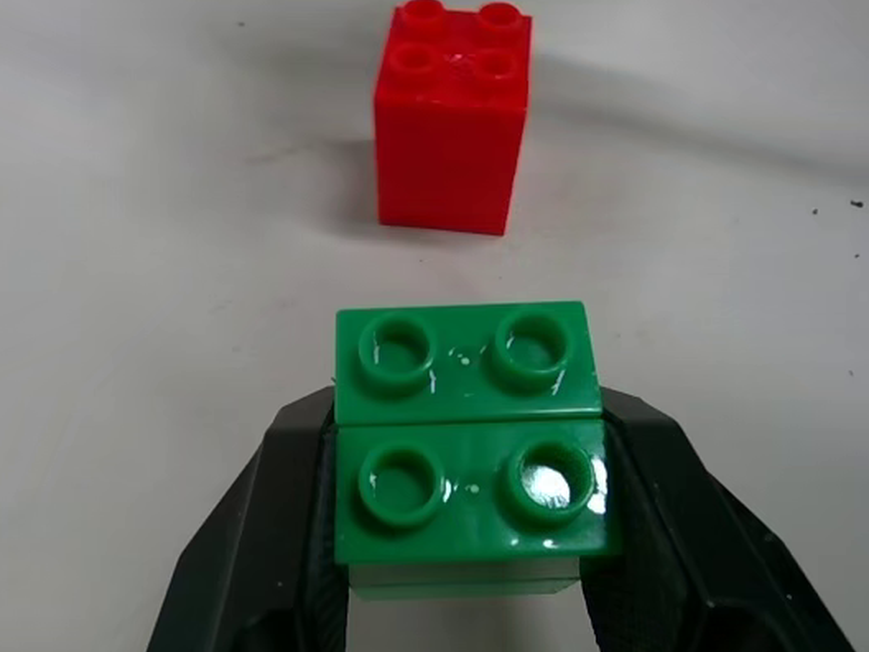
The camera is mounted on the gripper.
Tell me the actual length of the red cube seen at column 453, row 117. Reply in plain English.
Roughly 4.4 cm at its longest.
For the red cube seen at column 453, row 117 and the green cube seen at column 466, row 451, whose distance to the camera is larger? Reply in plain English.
The red cube is the more distant one.
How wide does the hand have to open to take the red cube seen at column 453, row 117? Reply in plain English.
Something like 2.8 cm.
